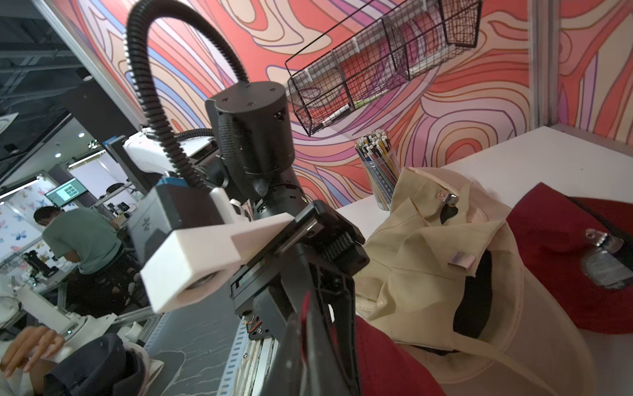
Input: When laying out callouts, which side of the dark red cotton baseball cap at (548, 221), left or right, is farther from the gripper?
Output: Right
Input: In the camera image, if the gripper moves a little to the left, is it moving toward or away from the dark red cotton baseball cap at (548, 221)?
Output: Away from
